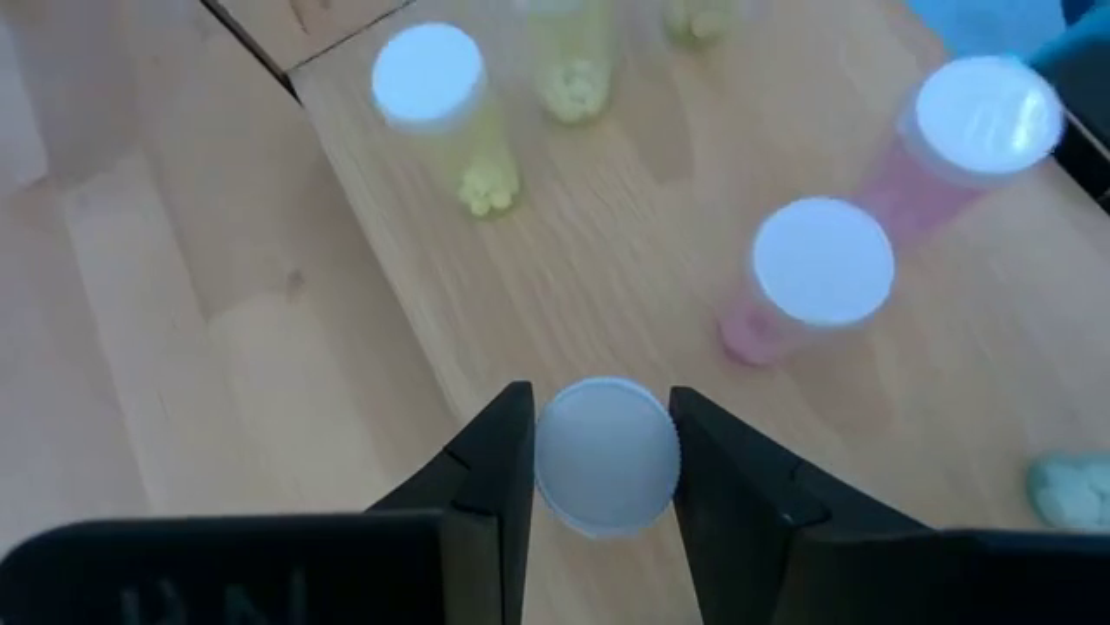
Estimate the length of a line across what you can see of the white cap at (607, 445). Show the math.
Physical size ~ 2.7 cm
Opposite edges: (607, 377), (607, 537)
Apparent size = 537 - 377 = 160 px
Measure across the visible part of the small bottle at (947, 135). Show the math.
Physical size ~ 2.5 cm
Opposite edges: (918, 91), (985, 192)
Apparent size = sqrt((985 - 918)**2 + (192 - 91)**2) = 121 px
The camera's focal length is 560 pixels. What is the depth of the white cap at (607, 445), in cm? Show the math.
Depth = focal length * physical size / apparent size = 560 * 2.7 / 160 = 9.4 cm
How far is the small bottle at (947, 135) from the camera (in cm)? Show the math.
Depth = focal length * physical size / apparent size = 560 * 2.5 / 121 = 11.6 cm
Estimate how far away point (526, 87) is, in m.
0.20
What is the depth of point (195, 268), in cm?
25.2
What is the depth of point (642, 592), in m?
0.15
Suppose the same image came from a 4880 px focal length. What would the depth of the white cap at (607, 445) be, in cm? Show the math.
Depth = focal length * physical size / apparent size = 4880 * 2.7 / 160 = 82.3 cm
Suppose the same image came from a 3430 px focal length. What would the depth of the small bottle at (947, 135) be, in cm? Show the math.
Depth = focal length * physical size / apparent size = 3430 * 2.5 / 121 = 70.9 cm
